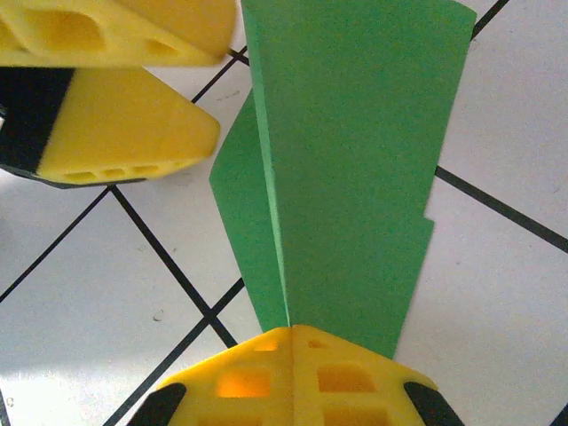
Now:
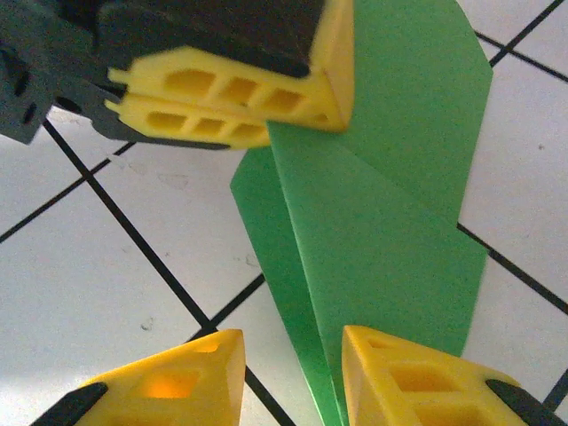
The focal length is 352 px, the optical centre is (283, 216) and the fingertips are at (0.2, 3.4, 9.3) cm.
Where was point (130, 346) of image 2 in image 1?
[145, 336]
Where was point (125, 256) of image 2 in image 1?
[140, 254]
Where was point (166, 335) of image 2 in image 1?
[174, 325]
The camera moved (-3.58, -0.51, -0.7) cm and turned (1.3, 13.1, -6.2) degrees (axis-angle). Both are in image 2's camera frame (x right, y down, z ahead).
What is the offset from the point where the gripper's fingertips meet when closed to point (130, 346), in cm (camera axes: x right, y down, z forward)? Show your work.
Same point in image 1: (145, 336)
Lens distortion: small
Without the rotation = (145, 336) rotated by (-1.3, -13.1, 6.2) degrees = (24, 339)
Parallax in x = 24 - 130 = -106 px
Pixels from centre = 24 - 283 = -259 px
Depth = (focal length × move right - pixels from centre × move ahead) / parallax = (352 × (-3.58) - (-259) × (-0.7)) / (-106) = (-1260.16 - 181.3) / (-106) = -1441.46 / (-106) = 13.6 cm
Right of the camera = (x - centre x) × depth / focal length = (130 - 283) × 13.6 / 352 = -5.9 cm
Down from the camera = (y - centre y) × depth / focal length = (346 - 216) × 13.6 / 352 = 5.0 cm
Offset = (right, down, depth) - fingertips = (-5.9, 5.0, 13.6) - (0.2, 3.4, 9.3) = (-6.1, 1.6, 4.3) cm
Is that point where the fingertips would close? no
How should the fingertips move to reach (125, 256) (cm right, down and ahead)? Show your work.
Same point in image 1: (140, 254)
Lens distortion: small
Without the rotation = (140, 254) rotated by (-1.3, -13.1, 6.2) degrees = (30, 245)
Parallax in x = 30 - 125 = -95 px
Pixels from centre = 30 - 283 = -253 px
Depth = (focal length × move right - pixels from centre × move ahead) / parallax = (352 × (-3.58) - (-253) × (-0.7)) / (-95) = (-1260.16 - 177.1) / (-95) = -1437.26 / (-95) = 15.1 cm
Right of the camera = (x - centre x) × depth / focal length = (125 - 283) × 15.1 / 352 = -6.8 cm
Down from the camera = (y - centre y) × depth / focal length = (256 - 216) × 15.1 / 352 = 1.7 cm
Offset = (right, down, depth) - fingertips = (-6.8, 1.7, 15.1) - (0.2, 3.4, 9.3) = (-7.0, -1.7, 5.8) cm
Is that point where the fingertips would close? no
